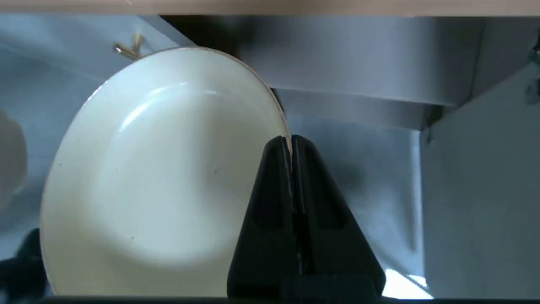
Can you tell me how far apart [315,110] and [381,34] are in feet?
1.044

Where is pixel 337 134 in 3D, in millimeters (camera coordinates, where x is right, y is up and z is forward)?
(213, 60, 888)

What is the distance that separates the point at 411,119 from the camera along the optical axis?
2.374ft

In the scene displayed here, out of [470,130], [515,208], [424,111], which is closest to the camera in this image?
[515,208]

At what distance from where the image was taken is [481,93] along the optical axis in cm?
41.1

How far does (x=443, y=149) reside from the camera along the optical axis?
548mm

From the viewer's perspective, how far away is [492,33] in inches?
16.43

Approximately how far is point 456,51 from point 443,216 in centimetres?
30.5

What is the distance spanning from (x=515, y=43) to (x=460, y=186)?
0.222 metres

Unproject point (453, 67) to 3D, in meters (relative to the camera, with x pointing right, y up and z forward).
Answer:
(0.311, 0.147, 0.471)

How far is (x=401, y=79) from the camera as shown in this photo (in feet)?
1.632

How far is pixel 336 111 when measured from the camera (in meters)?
0.790

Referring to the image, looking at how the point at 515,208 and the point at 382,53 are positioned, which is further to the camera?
the point at 382,53

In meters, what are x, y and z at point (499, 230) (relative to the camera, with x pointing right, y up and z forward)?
(0.269, -0.090, 0.327)

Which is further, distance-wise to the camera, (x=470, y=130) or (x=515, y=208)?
(x=470, y=130)

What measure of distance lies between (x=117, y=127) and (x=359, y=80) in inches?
17.59

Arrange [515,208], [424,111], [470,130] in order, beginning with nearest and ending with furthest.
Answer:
1. [515,208]
2. [470,130]
3. [424,111]

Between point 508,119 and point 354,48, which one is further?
point 354,48

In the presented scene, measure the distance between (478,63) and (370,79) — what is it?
16.7cm

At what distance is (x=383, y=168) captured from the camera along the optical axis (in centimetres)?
84.5

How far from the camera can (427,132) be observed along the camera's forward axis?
0.674m

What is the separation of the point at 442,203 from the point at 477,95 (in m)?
0.227

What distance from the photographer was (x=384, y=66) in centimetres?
50.9
